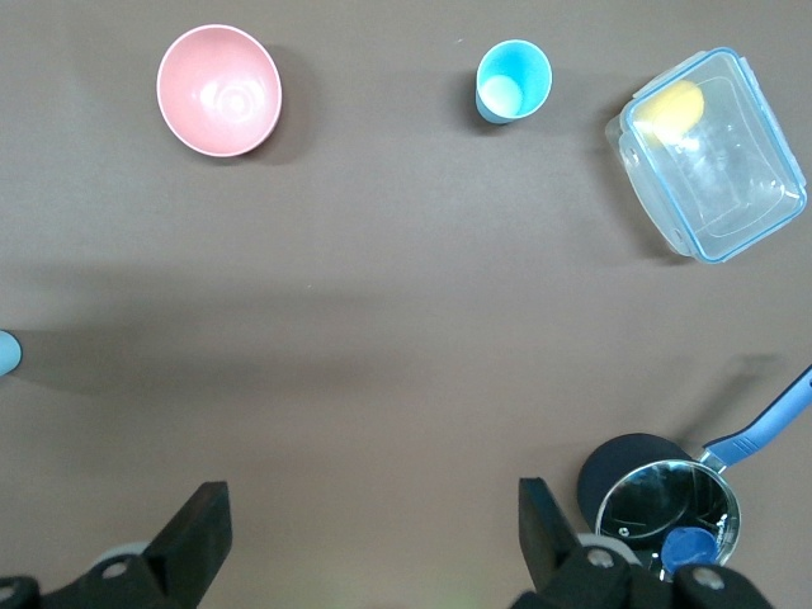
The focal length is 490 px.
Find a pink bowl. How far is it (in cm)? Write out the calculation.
Position in the image: (218, 76)
Opposite edges: (157, 90), (281, 90)
Size in the image = 281 − 157 = 124 px
Actual size ≈ 13.4 cm
Distance from the camera = focal length × actual size ÷ size in the image = 490 × 13.4 ÷ 124 = 53.0 cm
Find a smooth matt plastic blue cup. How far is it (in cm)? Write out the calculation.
Position in the image: (514, 75)
Opposite edges: (476, 81), (551, 81)
Size in the image = 551 − 476 = 75 px
Actual size ≈ 8.1 cm
Distance from the camera = focal length × actual size ÷ size in the image = 490 × 8.1 ÷ 75 = 52.9 cm
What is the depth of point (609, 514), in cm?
60.6
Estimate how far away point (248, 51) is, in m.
0.545
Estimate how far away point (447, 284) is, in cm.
61.4
